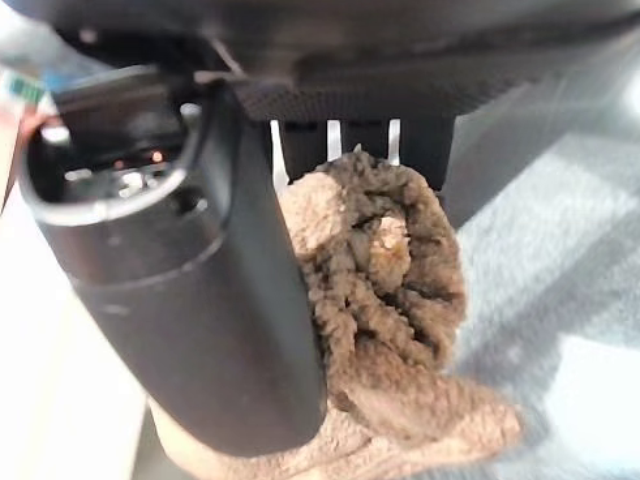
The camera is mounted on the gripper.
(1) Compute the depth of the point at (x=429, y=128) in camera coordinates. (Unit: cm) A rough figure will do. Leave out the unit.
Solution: 11
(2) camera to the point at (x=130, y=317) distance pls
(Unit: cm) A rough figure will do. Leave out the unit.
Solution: 6
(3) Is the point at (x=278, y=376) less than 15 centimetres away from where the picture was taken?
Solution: Yes.
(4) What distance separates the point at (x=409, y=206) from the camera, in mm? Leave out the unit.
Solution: 93
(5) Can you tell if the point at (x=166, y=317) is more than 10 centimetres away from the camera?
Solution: No.
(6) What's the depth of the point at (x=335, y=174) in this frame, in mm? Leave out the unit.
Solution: 90
